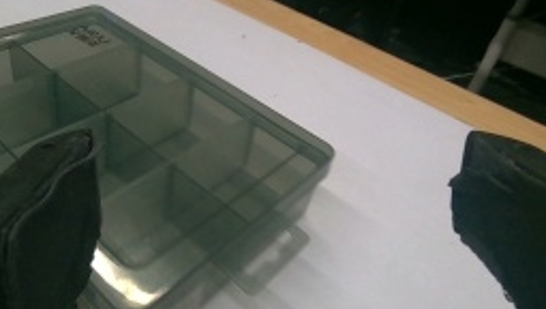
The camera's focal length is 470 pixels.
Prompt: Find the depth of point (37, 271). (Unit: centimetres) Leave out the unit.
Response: 6.5

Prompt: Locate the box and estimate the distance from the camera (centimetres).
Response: (105, 125), 23.5 cm

